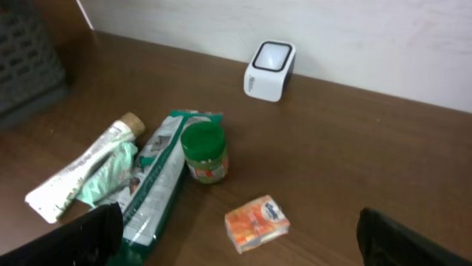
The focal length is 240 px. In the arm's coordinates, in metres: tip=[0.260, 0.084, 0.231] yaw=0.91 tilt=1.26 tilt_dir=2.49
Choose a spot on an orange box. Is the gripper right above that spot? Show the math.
Orange box: pixel (257, 221)
Where the gripper would land: below the image
Error right in the image ≈ 0.020 m
Error up in the image ≈ 0.112 m
Image right, in the arm's axes = (cos(yaw), sin(yaw)) = (cos(0.91), sin(0.91)) = (0.614, 0.790)
Image up, in the arm's axes = (-sin(yaw), cos(yaw)) = (-0.790, 0.614)
Move = error right × image right + error up × image up = 0.020 × (0.614, 0.790) + 0.112 × (-0.790, 0.614) = (-0.076, 0.085) m
Goal = tip + move = (0.260, 0.084) + (-0.076, 0.085) = (0.184, 0.169) m
Length of the move = √((-0.076)² + 0.085²) = 0.114 m
Lined up (within 0.02 m)? 0.114 ≥ 0.02, so no
